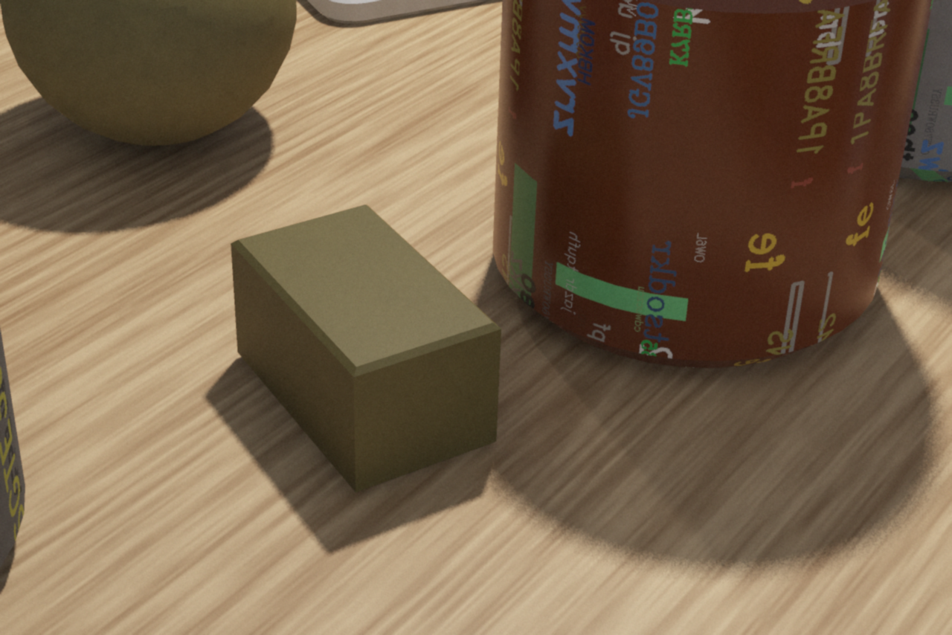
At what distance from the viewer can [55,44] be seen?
361 millimetres

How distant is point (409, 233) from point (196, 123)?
5.5 cm

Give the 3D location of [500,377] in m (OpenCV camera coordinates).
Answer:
(0.005, 0.012, 0.325)

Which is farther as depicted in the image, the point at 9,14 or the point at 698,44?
the point at 9,14

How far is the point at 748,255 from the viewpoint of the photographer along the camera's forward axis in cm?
30.8

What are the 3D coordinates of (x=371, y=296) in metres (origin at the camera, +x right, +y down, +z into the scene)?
(-0.018, -0.004, 0.298)

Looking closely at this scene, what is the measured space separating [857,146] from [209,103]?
0.477 ft

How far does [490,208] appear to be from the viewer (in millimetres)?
378

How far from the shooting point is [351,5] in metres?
0.453

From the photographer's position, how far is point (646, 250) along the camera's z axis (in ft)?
1.016

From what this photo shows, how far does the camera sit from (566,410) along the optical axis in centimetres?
31.7

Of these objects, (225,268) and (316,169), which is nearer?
(225,268)

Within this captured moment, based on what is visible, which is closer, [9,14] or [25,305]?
[25,305]

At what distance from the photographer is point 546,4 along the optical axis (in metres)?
0.299

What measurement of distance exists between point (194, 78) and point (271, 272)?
0.257 feet

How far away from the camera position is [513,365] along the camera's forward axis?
1.077 feet

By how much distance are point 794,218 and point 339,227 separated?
84 mm
